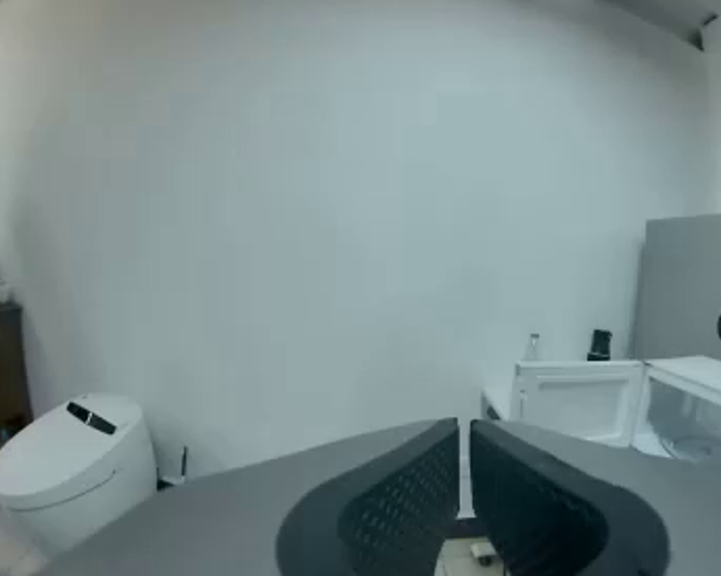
> What's the camera depth reading for the spot at 692,42 in mm? A rough figure will do. Just the number.
826
> how far away is the spot at 525,19 from the camera in this shot
Answer in mm. A rough figure will do. Just the number.
967
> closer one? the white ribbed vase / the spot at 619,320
no white ribbed vase in view
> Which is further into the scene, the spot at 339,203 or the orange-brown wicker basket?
can't see any orange-brown wicker basket
> Does this frame include the open microwave? (Y/N)
Y
